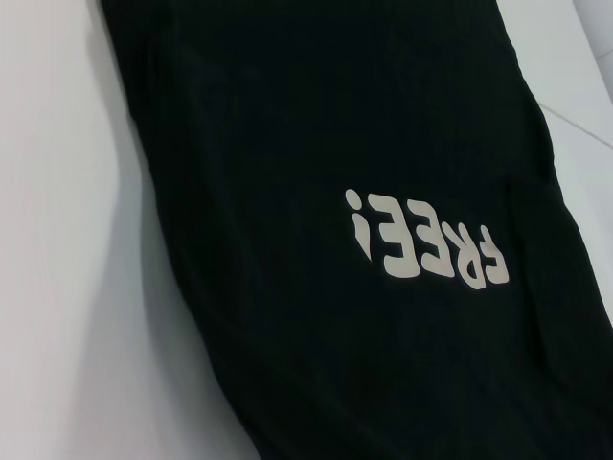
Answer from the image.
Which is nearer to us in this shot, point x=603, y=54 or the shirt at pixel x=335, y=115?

shirt at pixel x=335, y=115

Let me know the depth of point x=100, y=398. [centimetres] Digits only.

20

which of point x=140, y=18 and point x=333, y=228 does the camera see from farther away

point x=333, y=228

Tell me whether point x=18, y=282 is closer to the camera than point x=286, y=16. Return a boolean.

True

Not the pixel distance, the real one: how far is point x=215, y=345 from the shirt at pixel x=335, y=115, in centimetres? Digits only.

18

